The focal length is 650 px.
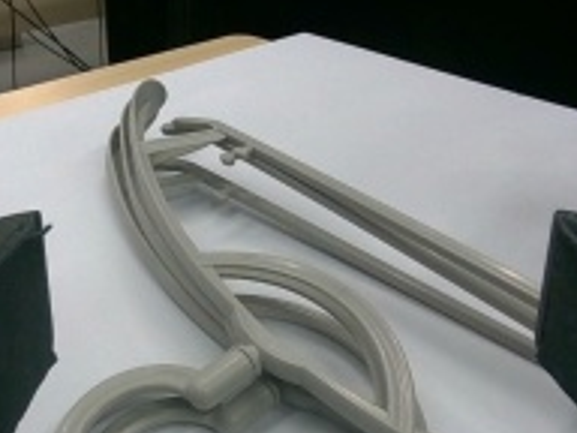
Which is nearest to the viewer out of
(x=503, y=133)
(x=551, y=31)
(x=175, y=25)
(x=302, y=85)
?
(x=503, y=133)

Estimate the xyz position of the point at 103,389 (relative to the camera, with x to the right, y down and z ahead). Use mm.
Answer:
(-71, 66, 246)

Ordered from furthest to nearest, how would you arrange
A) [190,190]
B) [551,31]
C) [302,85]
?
[551,31] > [302,85] > [190,190]

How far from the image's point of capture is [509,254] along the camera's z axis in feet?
1.241

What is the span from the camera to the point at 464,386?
286mm

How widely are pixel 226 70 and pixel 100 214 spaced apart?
26.9 centimetres

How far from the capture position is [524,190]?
444 millimetres

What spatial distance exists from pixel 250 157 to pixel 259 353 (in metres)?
0.155

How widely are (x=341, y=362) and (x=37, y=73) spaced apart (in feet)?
5.759

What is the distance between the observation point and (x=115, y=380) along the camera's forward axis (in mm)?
250

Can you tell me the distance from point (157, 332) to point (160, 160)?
0.441ft

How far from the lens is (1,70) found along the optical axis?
5.799 ft

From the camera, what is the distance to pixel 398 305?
32.8cm

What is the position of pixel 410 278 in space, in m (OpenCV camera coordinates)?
(0.061, 0.031, 0.336)

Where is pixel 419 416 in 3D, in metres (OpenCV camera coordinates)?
(0.050, 0.077, 0.258)

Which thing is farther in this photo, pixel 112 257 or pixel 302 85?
pixel 302 85

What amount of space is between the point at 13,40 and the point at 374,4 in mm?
1025

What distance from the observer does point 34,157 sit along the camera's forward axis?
1.386ft

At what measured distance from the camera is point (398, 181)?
440 millimetres

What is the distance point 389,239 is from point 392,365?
88 millimetres

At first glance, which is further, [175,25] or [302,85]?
[175,25]

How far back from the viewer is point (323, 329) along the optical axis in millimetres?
301
